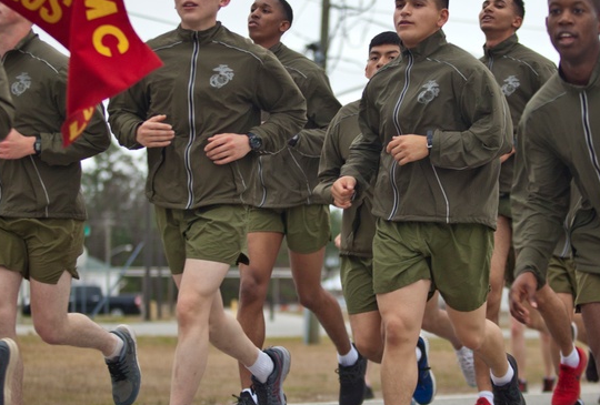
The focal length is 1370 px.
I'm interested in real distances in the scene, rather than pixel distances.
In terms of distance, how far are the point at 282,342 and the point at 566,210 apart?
2662cm

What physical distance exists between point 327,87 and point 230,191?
2661 millimetres

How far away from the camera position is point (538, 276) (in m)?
6.36

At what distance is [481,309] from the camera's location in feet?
26.8

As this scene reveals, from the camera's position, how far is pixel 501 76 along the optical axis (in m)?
10.1

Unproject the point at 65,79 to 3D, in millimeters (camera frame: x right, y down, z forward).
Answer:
(-1363, -716, 7955)

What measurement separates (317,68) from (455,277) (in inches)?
111

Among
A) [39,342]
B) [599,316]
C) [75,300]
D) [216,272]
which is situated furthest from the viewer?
[75,300]

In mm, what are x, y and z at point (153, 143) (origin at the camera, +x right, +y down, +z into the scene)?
(-810, -327, 7604)

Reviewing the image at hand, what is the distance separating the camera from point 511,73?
397 inches

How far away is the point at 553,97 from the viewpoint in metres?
6.30

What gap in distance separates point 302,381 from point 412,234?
28.6ft

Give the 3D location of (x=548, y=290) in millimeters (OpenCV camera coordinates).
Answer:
(1858, 657, 10214)

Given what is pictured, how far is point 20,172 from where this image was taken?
313 inches

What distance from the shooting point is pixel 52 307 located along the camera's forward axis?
796 cm

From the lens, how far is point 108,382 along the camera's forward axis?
47.2ft

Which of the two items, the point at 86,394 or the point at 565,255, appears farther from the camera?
the point at 86,394

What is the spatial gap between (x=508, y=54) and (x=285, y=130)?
2.72 metres

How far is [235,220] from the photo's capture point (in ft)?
25.6

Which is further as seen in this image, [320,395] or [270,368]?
[320,395]

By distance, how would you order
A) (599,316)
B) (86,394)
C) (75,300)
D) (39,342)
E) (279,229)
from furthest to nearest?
(75,300) → (39,342) → (86,394) → (279,229) → (599,316)

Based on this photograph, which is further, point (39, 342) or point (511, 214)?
point (39, 342)

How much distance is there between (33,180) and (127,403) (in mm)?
1493
